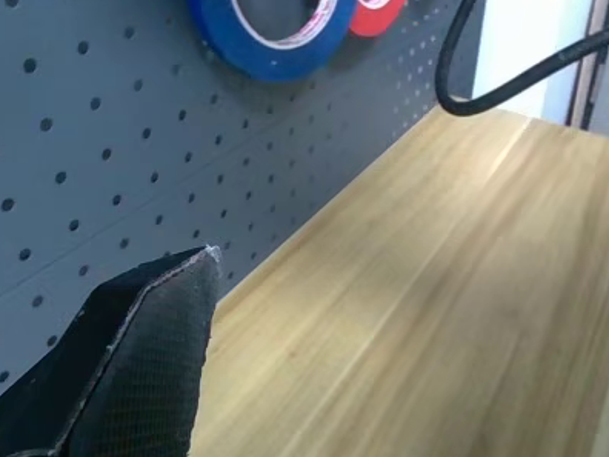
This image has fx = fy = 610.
Between point <97, 94> and point <311, 150>, the more distant from the lens is point <311, 150>.
Measured from the camera, point <3, 0> is 222 millimeters away.
From the viewpoint of this photo, point <179, 290> is 88 millimeters away.
The segment joining point <45, 328> and point <3, 0> has a length of 143 millimeters.
In this image, the depth of point <45, 328> is roughly 290 millimeters.
The camera sees point <251, 170> at a depth of 387 millimeters.
